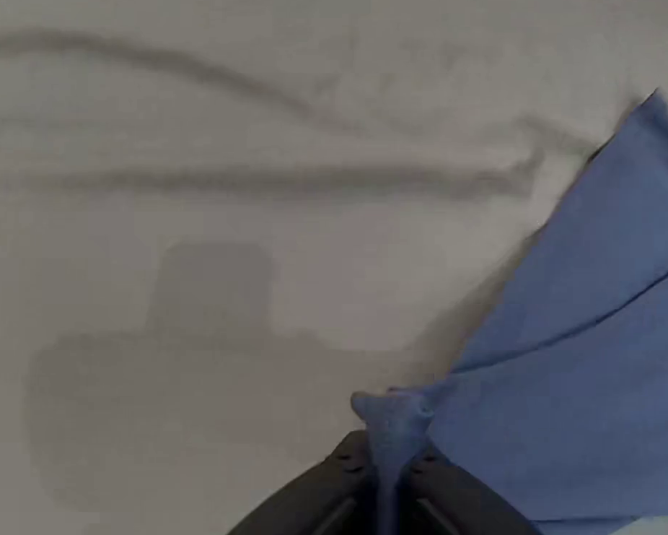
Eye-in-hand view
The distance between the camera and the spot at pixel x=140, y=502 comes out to 15.3 cm.
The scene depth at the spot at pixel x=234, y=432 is 17.1 cm.
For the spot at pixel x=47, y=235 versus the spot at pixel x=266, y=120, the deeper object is the spot at pixel x=266, y=120.
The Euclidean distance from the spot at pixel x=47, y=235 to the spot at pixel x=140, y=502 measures 13.6 cm.
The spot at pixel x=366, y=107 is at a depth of 23.6 cm.
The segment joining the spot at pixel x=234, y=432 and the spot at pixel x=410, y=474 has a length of 10.6 cm.
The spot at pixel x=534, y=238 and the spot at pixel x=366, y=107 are 13.0 cm apart.
